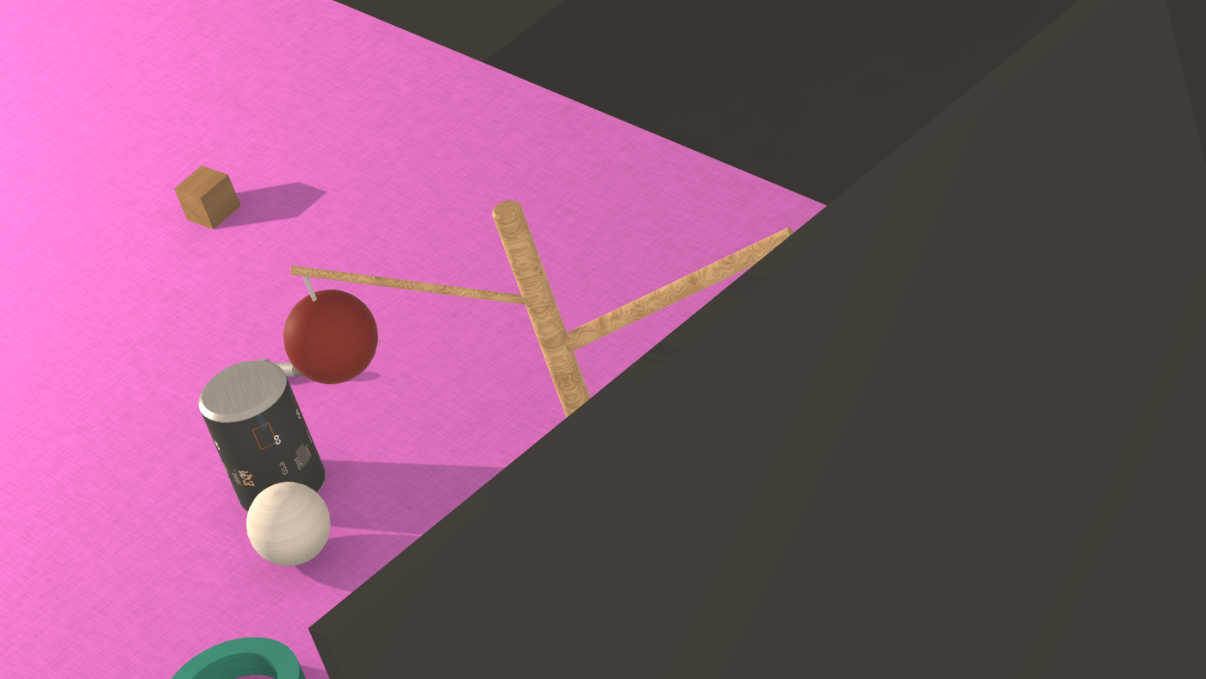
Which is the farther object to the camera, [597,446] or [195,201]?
[195,201]

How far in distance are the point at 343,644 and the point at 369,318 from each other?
34.4cm

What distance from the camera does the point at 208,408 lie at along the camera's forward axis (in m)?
3.51

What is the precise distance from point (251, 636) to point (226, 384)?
213 millimetres

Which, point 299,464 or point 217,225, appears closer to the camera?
point 299,464

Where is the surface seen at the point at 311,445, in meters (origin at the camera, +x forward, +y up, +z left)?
(3.548, -0.085, 0.235)

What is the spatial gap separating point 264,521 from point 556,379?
43.5 centimetres

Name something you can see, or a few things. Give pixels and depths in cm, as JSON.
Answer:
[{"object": "block", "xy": [208, 197], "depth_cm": 388.8}, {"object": "ball", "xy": [331, 337], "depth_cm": 306.3}]

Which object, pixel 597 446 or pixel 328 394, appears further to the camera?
pixel 328 394

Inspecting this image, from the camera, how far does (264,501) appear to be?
3.47 meters

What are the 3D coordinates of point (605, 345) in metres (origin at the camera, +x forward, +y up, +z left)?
(3.612, -0.005, -0.002)

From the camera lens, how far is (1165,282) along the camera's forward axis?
3.25 meters

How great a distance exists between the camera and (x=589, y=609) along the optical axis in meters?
2.95

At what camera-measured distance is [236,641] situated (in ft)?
11.18

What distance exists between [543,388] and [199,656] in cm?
38.2

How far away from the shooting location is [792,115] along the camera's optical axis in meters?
5.12

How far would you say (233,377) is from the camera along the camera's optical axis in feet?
11.58

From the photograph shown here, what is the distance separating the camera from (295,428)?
11.556ft
